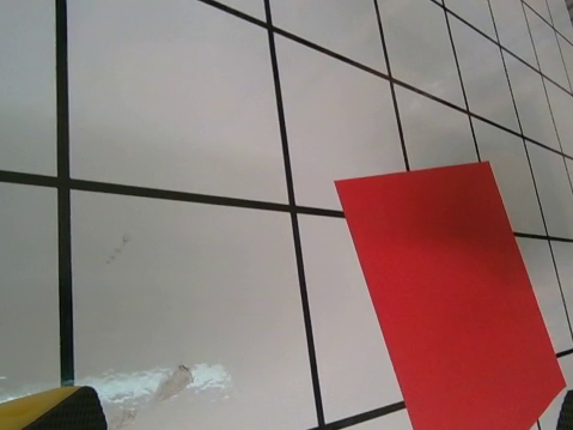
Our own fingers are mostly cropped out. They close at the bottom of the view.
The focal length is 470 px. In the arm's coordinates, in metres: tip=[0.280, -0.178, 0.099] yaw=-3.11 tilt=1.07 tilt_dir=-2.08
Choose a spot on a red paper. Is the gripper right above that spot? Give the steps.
Red paper: pixel (479, 375)
Going straight down, the gripper lands at: (141, 417)
Error right in the picture ≈ 0.211 m
Error up in the picture ≈ 0.027 m
Picture right, in the arm's axes = (cos(yaw), sin(yaw)) = (cos(-3.11), sin(-3.11)) = (-1.000, -0.032)
Picture up, in the arm's axes = (-sin(yaw), cos(yaw)) = (0.032, -1.000)
Move = error right × picture right + error up × picture up = 0.211 × (-1.000, -0.032) + 0.027 × (0.032, -1.000) = (-0.210, -0.034) m
Goal = tip + move = (0.280, -0.178) + (-0.210, -0.034) = (0.070, -0.212) m
Distance to move = √((-0.210)² + (-0.034)²) = 0.213 m
Lined up (within 0.02 m)? 0.213 ≥ 0.02, so no
